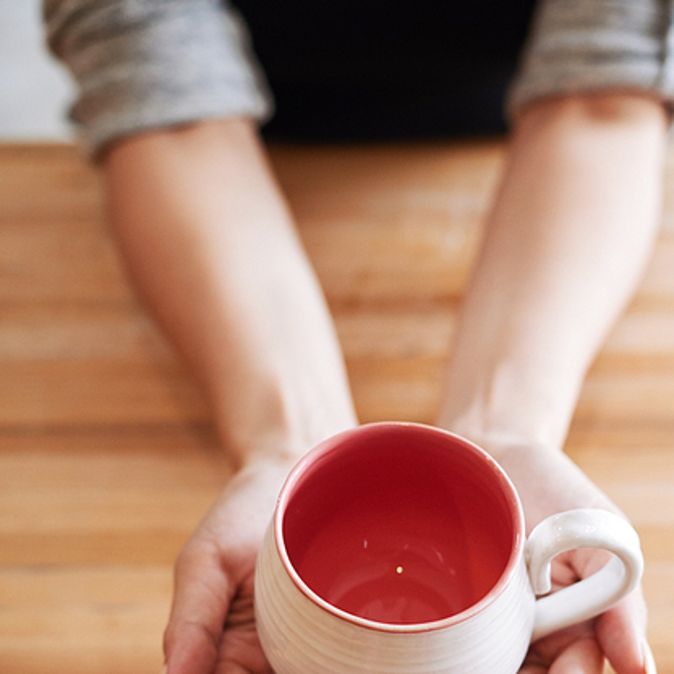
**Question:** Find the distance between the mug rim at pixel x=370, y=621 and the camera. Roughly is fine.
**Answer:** Around 363 millimeters.

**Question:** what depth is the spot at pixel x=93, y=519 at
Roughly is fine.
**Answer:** Roughly 525 millimeters from the viewpoint.

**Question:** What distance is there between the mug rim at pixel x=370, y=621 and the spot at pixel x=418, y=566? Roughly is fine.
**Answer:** Roughly 88 millimeters.

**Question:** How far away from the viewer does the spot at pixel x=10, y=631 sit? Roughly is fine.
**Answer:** About 496 millimeters from the camera.

